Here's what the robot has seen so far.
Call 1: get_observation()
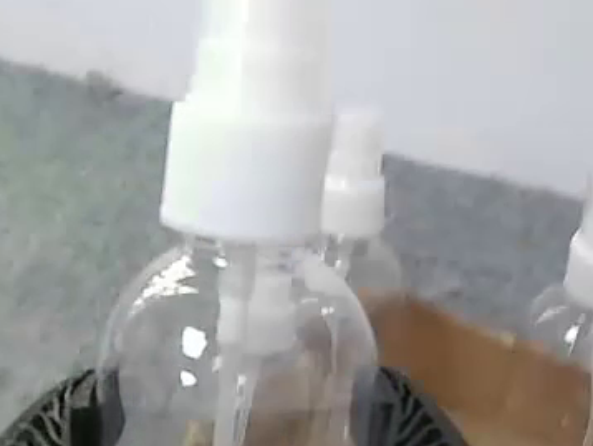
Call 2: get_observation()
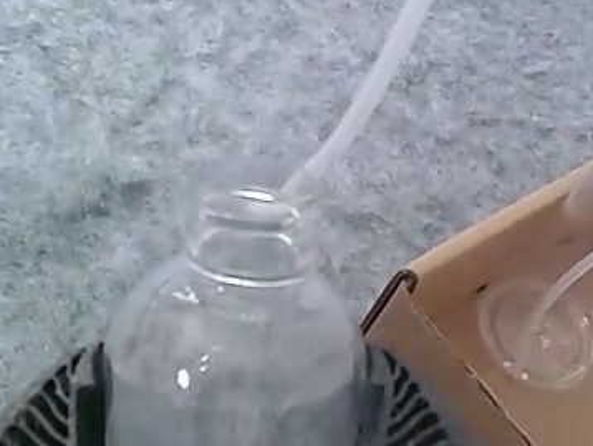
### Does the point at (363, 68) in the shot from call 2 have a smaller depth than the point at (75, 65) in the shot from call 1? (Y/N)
Y

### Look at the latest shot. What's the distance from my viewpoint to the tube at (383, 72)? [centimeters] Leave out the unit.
35.1

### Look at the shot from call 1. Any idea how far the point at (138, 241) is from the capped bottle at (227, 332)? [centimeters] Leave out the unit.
37.4

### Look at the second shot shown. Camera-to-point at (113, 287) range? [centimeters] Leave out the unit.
25.2

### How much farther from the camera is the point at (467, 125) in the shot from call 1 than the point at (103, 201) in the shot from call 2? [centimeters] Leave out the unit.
26.5

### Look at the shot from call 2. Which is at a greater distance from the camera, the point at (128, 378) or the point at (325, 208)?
point at (325, 208)

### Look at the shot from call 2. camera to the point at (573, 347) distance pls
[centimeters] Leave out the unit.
28.9

